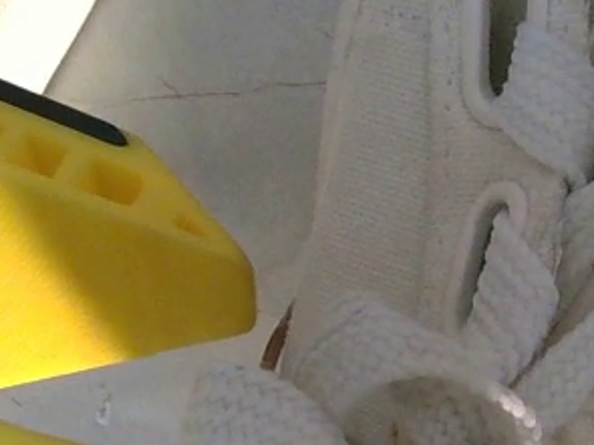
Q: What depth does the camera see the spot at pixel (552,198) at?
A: 9.2 centimeters
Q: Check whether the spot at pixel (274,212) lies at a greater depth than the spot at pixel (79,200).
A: yes
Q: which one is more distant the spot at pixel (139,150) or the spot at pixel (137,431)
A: the spot at pixel (137,431)
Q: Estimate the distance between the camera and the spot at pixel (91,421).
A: 23.1 centimeters
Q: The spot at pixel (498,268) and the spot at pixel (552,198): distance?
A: 1.1 centimeters
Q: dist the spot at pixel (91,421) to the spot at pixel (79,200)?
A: 11.9 centimeters
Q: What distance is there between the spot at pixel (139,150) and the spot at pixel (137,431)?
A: 10.2 centimeters
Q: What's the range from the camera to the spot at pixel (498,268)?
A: 9.2 centimeters
